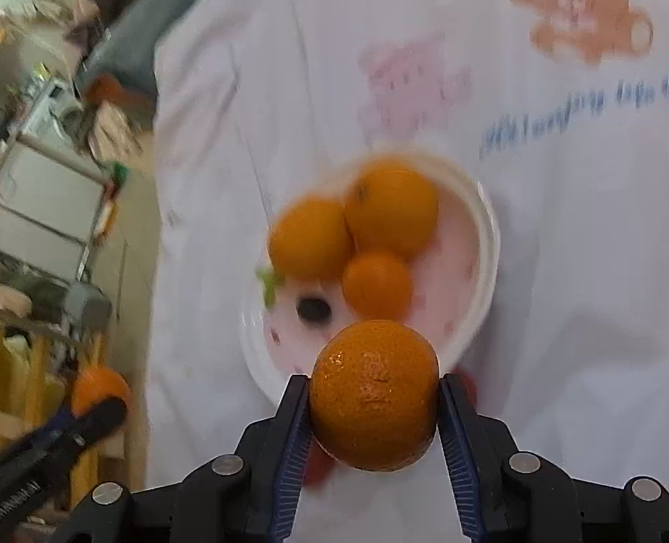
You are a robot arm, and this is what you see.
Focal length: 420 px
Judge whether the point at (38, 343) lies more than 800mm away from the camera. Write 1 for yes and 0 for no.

1

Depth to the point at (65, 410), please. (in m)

Its depth is about 0.222m.

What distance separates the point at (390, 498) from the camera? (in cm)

Depth: 21.1cm.

